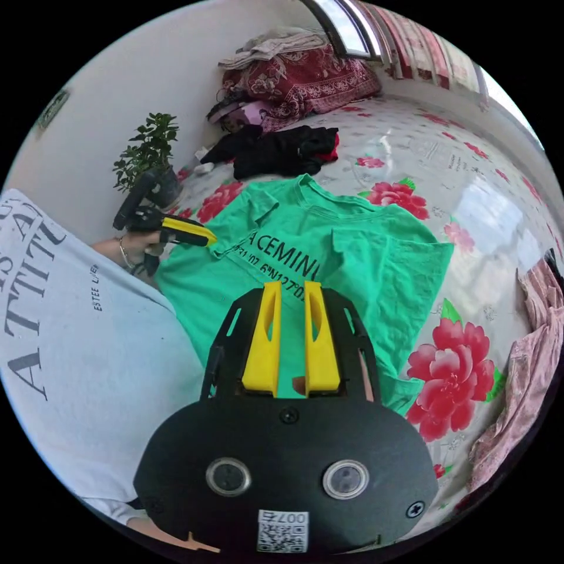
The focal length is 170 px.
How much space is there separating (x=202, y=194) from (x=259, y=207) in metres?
0.347

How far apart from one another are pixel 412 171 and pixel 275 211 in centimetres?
33.7

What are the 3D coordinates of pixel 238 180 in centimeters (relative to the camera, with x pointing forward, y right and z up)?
(43.5, -13.6, 33.3)

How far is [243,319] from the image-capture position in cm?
8.8

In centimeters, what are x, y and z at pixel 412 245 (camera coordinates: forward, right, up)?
(20.3, 19.8, 6.6)

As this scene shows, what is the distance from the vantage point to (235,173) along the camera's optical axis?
1.393 ft

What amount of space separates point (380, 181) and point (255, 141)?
403 mm

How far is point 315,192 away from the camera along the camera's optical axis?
0.300 metres

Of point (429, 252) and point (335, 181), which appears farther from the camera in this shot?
point (335, 181)

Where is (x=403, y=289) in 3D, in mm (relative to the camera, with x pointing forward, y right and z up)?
(191, 164, -1)

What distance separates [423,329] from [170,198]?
3.068ft

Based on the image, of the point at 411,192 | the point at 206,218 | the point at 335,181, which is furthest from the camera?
the point at 206,218

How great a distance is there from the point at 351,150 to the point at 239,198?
32.7 centimetres

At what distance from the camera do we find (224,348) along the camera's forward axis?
2.91 inches

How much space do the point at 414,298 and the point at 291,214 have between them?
0.250 m

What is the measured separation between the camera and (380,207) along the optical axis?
9.51 inches

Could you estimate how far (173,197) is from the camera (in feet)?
1.922

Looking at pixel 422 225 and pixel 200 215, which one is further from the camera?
pixel 200 215

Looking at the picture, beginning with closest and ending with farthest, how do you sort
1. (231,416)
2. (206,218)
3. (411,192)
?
(231,416), (411,192), (206,218)

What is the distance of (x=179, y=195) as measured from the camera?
0.594 metres

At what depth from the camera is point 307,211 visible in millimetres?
287

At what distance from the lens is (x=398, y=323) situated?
184 mm
